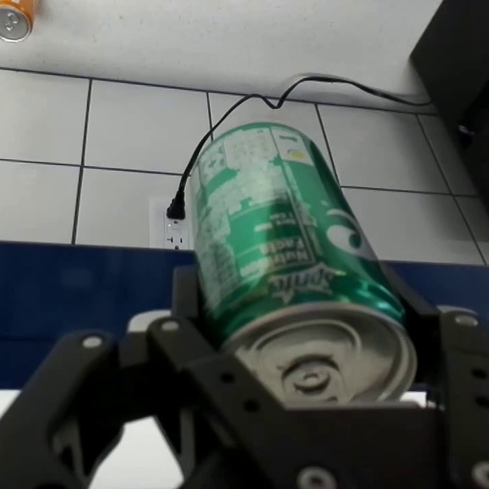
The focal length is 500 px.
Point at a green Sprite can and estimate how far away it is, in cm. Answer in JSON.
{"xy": [304, 311], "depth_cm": 12.3}
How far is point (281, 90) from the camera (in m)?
0.887
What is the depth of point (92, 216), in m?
0.675
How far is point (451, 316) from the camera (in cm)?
12.3
